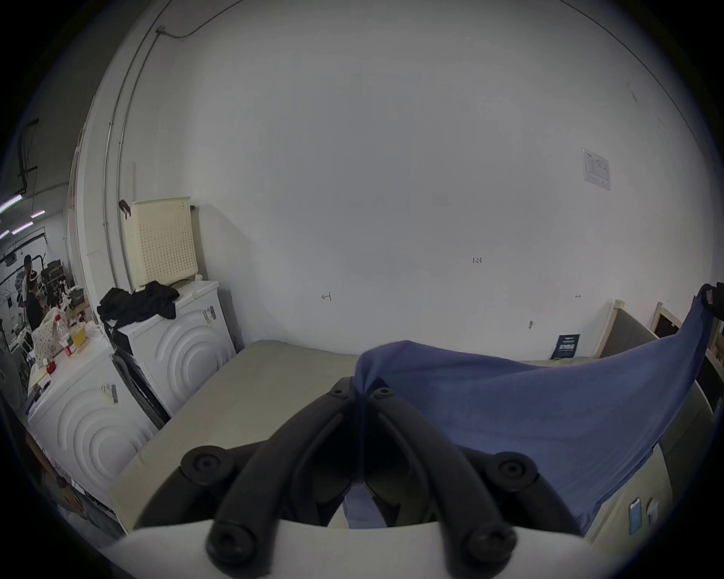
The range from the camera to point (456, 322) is 87.8cm.
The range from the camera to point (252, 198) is 88.2cm.
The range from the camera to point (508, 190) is 64.9cm.
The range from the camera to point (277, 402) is 68.3cm.
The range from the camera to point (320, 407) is 8.0cm.
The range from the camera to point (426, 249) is 80.6cm.
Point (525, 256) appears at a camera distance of 71.7cm.
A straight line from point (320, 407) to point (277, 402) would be 76.5cm long.
